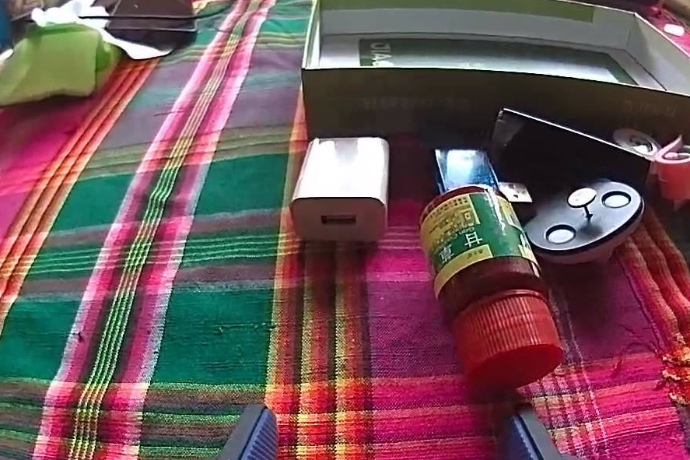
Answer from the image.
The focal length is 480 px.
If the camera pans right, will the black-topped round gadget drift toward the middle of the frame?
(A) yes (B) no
(A)
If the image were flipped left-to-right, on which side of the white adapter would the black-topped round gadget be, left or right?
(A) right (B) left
(B)
